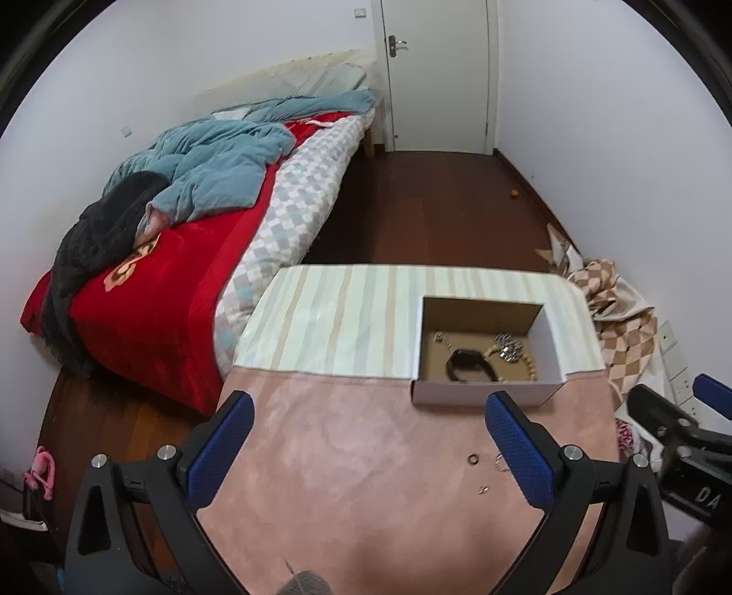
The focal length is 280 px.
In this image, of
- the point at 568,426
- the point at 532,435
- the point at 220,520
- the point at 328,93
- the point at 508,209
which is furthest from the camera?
the point at 328,93

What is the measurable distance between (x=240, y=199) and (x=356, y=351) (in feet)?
1.606

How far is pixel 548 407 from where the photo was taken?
0.993ft

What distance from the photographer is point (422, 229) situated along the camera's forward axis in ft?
4.311

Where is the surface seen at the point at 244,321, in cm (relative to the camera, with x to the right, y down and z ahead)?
(-20.8, 1.7, 44.4)

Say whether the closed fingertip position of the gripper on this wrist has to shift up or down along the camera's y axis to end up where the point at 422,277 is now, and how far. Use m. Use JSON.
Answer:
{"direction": "up", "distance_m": 0.092}

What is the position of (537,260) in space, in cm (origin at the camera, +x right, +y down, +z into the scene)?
(79.1, -23.4, 112.5)

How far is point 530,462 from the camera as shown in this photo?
0.222 ft

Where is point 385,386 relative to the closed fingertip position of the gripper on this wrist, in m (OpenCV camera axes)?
(0.023, 0.063, 0.223)

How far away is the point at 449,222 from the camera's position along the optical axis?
1.348 m

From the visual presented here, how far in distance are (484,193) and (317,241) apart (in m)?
1.073

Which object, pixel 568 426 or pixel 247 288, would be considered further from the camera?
pixel 247 288

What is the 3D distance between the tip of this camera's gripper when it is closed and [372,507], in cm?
22.2

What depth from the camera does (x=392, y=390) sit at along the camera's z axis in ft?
1.146

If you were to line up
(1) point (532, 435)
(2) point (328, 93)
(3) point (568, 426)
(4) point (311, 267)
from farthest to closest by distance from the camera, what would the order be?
1. (2) point (328, 93)
2. (4) point (311, 267)
3. (3) point (568, 426)
4. (1) point (532, 435)

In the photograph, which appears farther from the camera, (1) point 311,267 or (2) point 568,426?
(1) point 311,267

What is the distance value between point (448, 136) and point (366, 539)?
249.6cm

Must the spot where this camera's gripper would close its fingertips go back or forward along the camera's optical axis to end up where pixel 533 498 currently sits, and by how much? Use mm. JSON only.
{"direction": "back", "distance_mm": 70}

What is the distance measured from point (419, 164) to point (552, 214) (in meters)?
1.060

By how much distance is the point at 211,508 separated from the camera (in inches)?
9.81

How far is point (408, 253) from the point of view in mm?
1204

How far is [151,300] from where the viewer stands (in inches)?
16.80

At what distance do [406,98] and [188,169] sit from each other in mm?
1769

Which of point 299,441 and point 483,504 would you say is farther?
point 299,441

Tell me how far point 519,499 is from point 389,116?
2.398 meters

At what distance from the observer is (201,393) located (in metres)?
0.487

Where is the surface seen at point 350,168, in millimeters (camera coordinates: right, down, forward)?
(-132, -1054, 1894)
